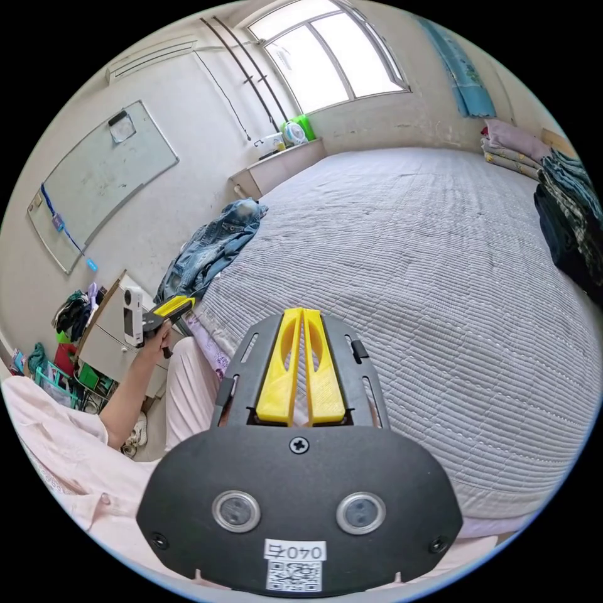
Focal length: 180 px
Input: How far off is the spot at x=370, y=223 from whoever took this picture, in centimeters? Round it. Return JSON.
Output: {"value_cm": 43}
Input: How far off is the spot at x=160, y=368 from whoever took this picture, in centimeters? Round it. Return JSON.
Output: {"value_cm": 92}
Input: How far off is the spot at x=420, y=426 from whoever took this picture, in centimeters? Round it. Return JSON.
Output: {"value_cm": 14}
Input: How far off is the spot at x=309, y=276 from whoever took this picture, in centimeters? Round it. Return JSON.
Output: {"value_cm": 37}
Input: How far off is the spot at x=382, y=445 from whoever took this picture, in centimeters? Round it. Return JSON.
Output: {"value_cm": 4}
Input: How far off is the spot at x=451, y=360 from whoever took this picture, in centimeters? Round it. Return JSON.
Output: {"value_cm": 18}
